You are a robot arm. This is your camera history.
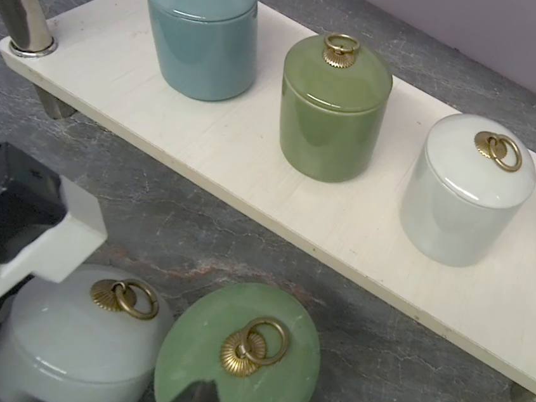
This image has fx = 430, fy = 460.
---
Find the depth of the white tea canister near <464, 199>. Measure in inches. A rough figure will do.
About 9 inches.
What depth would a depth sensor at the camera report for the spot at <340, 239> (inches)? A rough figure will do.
It's roughly 12 inches from the lens.
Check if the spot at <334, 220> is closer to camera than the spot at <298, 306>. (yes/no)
no
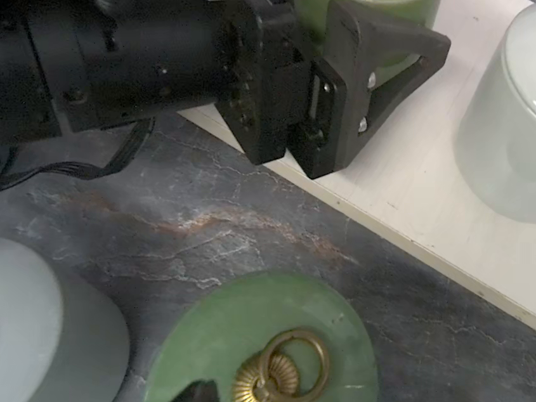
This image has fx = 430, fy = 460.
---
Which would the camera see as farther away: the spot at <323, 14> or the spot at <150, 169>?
The more distant is the spot at <150, 169>.
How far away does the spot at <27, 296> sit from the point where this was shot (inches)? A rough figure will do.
It's roughly 8 inches from the lens.
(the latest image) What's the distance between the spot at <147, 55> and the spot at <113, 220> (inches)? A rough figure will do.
About 6 inches.
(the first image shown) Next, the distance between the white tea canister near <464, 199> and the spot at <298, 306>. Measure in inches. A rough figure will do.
My estimate is 4 inches.
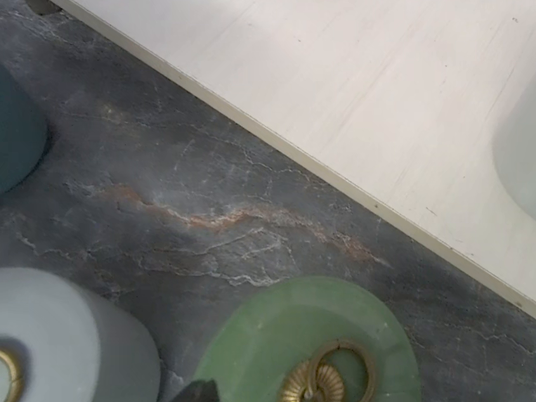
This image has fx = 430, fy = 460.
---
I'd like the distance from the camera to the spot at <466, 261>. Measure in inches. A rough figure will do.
It's about 7 inches away.
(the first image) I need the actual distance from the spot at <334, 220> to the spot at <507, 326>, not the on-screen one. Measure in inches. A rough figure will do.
Best guess: 6 inches.
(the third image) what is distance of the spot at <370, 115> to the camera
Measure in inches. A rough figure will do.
About 9 inches from the camera.
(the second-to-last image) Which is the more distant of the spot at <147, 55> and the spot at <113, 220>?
The spot at <113, 220> is farther.
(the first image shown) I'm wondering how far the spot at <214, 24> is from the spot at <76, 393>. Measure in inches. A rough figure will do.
Around 9 inches.
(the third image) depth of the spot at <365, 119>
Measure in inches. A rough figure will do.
Depth: 9 inches.
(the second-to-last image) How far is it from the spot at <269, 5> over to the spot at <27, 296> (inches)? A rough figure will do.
~5 inches
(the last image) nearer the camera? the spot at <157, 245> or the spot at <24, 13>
The spot at <157, 245> is in front.
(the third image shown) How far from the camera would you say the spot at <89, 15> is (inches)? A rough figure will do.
Looks like 10 inches.
